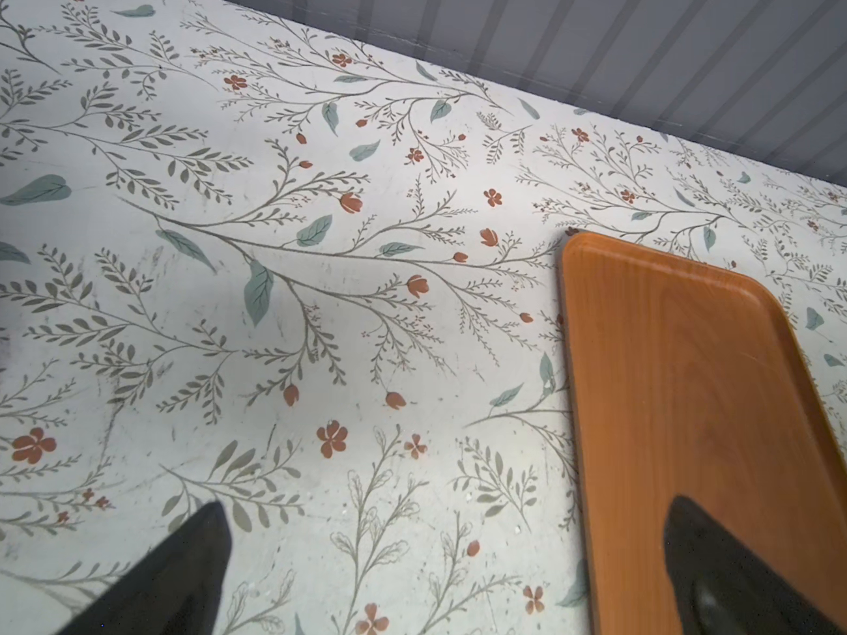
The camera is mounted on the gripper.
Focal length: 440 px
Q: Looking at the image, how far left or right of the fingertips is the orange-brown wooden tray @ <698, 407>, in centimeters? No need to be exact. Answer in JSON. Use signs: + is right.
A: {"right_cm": 18}
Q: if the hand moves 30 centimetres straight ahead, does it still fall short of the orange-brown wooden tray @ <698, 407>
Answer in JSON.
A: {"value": false}
